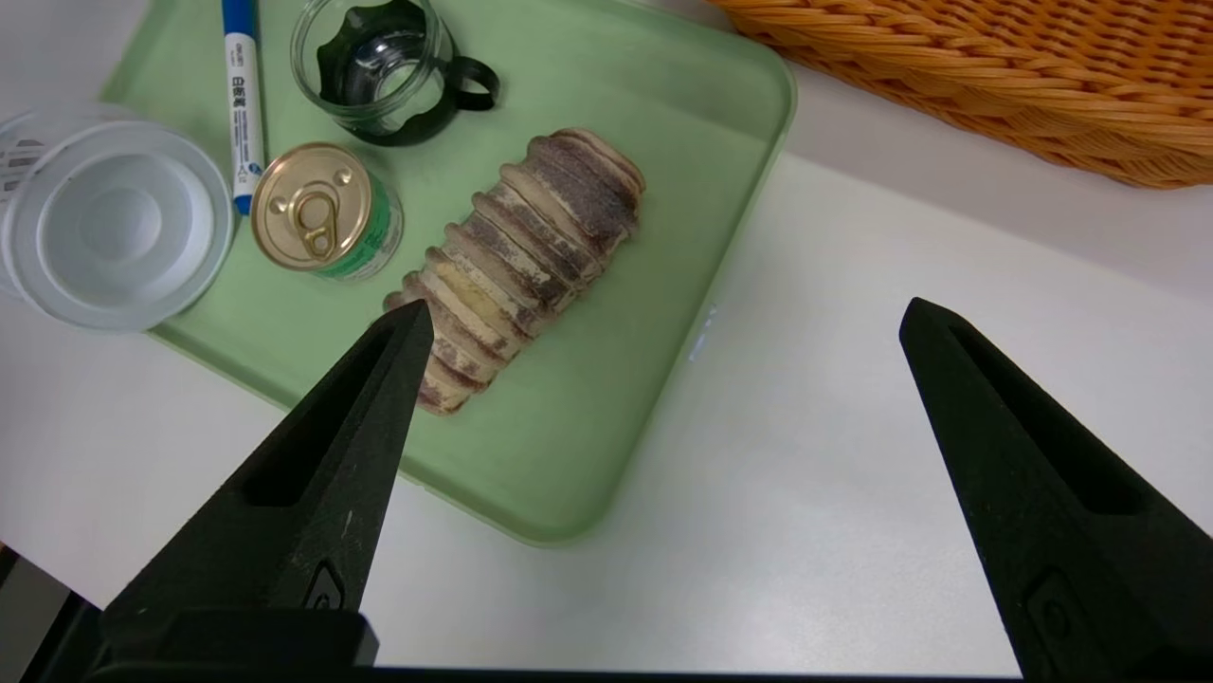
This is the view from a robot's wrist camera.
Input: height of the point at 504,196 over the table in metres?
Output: 0.043
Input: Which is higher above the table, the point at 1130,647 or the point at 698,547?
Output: point at 1130,647
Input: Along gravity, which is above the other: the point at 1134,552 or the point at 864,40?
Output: point at 1134,552
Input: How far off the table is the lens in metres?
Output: 0.298
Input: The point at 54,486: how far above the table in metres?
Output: 0.000
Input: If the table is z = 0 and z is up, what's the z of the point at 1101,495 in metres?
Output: 0.212
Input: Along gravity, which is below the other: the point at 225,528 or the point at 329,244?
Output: point at 329,244
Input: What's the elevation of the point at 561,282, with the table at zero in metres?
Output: 0.030
